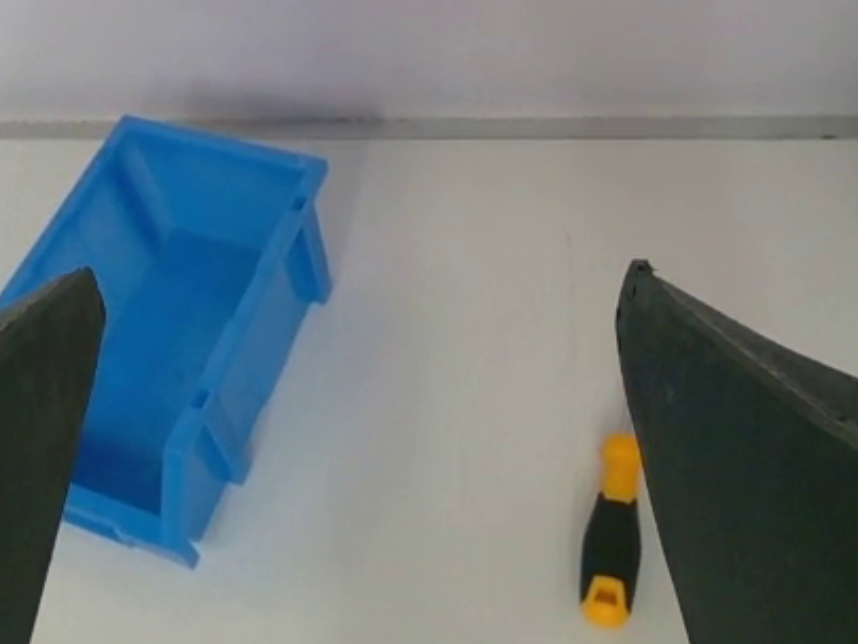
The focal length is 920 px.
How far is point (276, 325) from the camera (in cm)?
57.7
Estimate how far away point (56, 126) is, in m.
0.78
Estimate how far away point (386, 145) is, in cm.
72.8
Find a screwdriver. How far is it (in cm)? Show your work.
Location: (611, 539)
Endpoints: (602, 625), (626, 432)
Span in the image = √((626 − 602)² + (625 − 432)²) = 194 px
True span ≈ 10.8 cm
Distance = focal length × true span ÷ span in the image = 920 × 10.8 ÷ 194 = 51.2 cm
